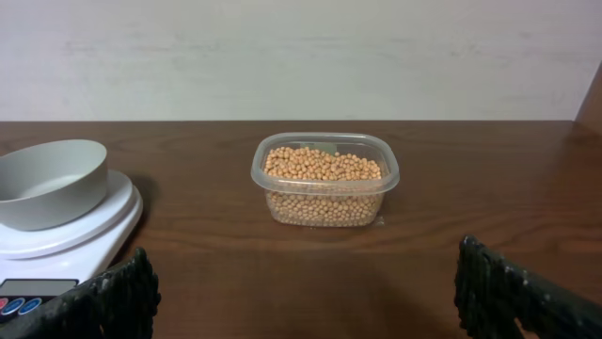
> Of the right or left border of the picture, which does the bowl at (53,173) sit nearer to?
Left
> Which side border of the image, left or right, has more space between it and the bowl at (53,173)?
Right
